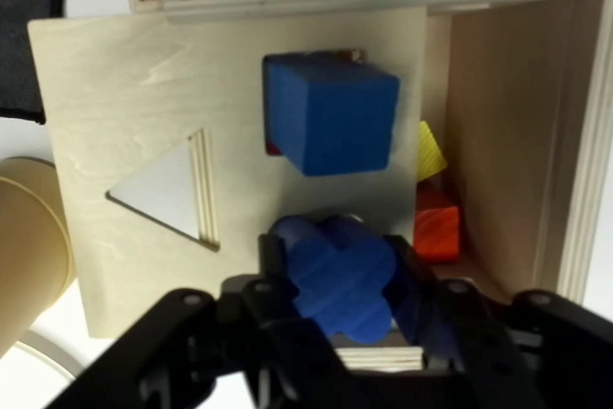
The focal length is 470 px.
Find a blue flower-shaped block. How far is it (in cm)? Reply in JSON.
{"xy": [342, 275], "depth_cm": 14.2}
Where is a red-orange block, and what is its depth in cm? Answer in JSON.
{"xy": [435, 232], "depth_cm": 23.6}
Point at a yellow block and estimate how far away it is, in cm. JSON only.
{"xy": [429, 152], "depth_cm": 25.0}
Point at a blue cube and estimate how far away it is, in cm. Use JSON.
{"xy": [342, 114], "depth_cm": 12.5}
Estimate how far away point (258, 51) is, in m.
0.149
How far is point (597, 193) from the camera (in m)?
0.158
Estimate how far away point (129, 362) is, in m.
0.096
